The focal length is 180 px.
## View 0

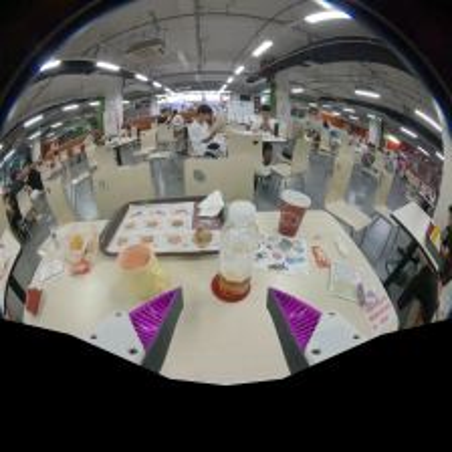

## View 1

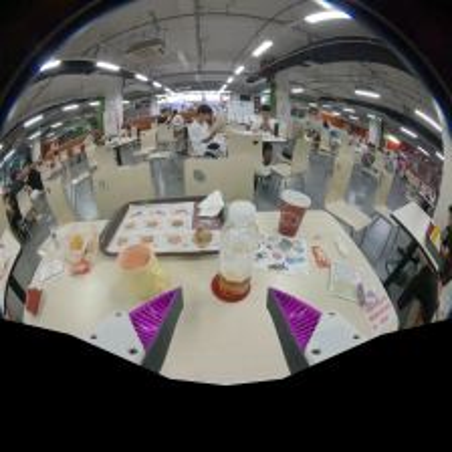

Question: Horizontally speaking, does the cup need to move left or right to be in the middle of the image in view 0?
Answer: right

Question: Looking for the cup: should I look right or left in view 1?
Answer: left

